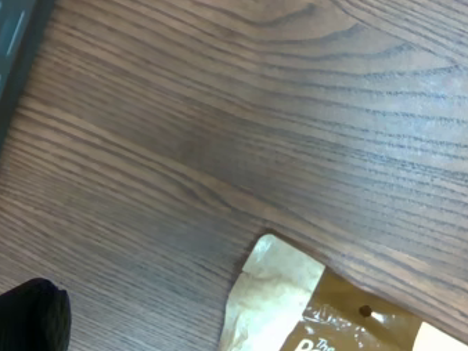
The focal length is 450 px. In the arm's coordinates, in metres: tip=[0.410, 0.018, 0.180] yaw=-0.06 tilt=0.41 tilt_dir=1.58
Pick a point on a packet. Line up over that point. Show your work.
Packet: pixel (317, 339)
Going straight down, the gripper lands at: (286, 188)
Offset right in the picture ≈ 0.020 m
Offset up in the picture ≈ -0.086 m
Picture right, in the arm's axes = (cos(yaw), sin(yaw)) = (cos(-0.06), sin(-0.06)) = (0.998, -0.060)
Picture up, in the arm's axes = (-sin(yaw), cos(yaw)) = (0.060, 0.998)
Move = offset right * picture right + offset up * picture up = 0.020 * (0.998, -0.060) + (-0.086) * (0.060, 0.998) = (0.015, -0.087) m
Goal = tip + move = (0.410, 0.018) + (0.015, -0.087) = (0.425, -0.069) m
Distance to move = sqrt(0.015^2 + (-0.087)^2) = 0.088 m
Already lined up (within 0.02 m)? 0.088 >= 0.02, so no
